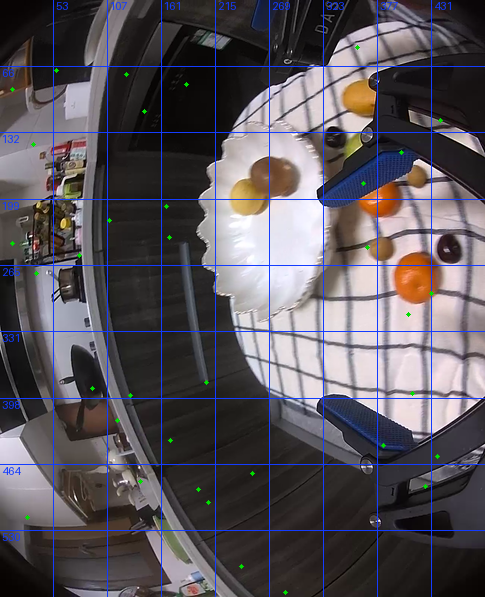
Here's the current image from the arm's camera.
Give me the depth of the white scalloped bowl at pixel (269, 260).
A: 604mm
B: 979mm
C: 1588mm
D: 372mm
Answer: D: 372mm
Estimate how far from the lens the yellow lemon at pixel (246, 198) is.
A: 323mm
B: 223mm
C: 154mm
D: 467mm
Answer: A: 323mm
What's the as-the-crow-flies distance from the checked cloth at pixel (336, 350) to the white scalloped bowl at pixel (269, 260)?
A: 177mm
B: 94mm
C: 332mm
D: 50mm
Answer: A: 177mm
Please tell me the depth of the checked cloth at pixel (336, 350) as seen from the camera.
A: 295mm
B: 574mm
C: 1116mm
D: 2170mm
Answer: A: 295mm
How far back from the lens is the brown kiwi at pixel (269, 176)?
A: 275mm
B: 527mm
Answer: A: 275mm
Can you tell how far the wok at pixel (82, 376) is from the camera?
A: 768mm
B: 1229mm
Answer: A: 768mm
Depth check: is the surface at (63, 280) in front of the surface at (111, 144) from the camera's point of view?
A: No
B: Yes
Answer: A: No
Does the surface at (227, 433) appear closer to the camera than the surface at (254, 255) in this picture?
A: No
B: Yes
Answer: A: No
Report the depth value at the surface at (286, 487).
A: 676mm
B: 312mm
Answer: A: 676mm
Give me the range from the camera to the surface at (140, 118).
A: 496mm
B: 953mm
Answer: A: 496mm
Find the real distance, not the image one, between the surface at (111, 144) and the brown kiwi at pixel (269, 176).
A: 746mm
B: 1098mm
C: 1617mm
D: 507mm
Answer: A: 746mm
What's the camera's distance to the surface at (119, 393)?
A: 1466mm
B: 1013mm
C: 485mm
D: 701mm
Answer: D: 701mm
